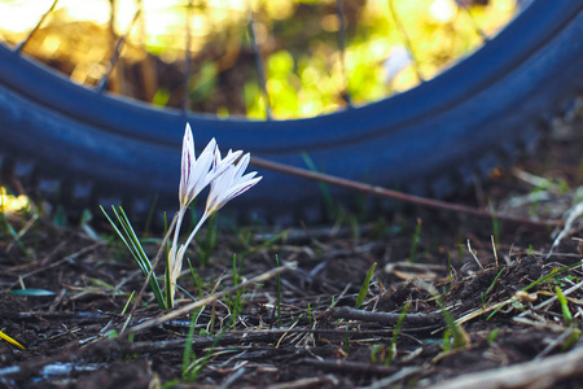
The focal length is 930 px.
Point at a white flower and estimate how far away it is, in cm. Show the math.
Location: (200, 167)
Edge pixels: (180, 208), (214, 139)
Apparent size = sqrt((214 - 180)^2 + (208 - 139)^2) = 77 px
True size ≈ 3.6 cm
Distance = focal length * true size / apparent size = 930 * 3.6 / 77 = 43.5 cm
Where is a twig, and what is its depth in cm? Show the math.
Location: (391, 193)
Edge pixels: (251, 162), (557, 224)
Apparent size = sqrt((557 - 251)^2 + (224 - 162)^2) = 312 px
True size ≈ 18.8 cm
Distance = focal length * true size / apparent size = 930 * 18.8 / 312 = 56.0 cm
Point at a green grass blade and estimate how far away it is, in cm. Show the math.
Location: (136, 250)
Edge pixels: (112, 206), (166, 306)
Apparent size = sqrt((166 - 112)^2 + (306 - 206)^2) = 114 px
True size ≈ 5.6 cm
Distance = focal length * true size / apparent size = 930 * 5.6 / 114 = 45.7 cm
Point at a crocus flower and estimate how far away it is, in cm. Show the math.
Location: (192, 189)
Edge pixels: (169, 305), (214, 139)
Apparent size = sqrt((214 - 169)^2 + (305 - 139)^2) = 172 px
True size ≈ 8.1 cm
Distance = focal length * true size / apparent size = 930 * 8.1 / 172 = 43.8 cm
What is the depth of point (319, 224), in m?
0.636
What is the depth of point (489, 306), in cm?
43.4
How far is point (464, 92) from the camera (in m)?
0.617
